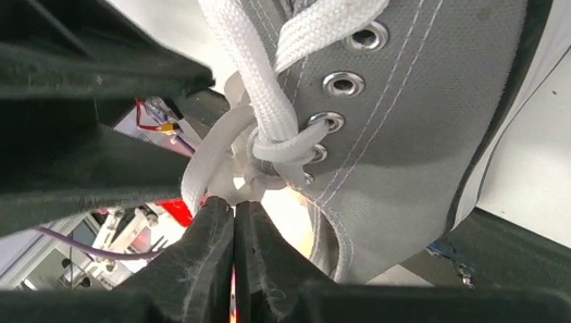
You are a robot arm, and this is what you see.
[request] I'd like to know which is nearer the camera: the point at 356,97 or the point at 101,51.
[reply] The point at 356,97
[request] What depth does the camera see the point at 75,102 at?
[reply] 19.4 centimeters
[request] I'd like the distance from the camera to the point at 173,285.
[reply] 7.5 centimeters
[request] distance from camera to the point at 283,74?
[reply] 11.0 centimeters
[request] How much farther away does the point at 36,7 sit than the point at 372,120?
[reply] 3.9 centimeters
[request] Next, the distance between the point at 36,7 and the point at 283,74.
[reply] 10.7 centimeters
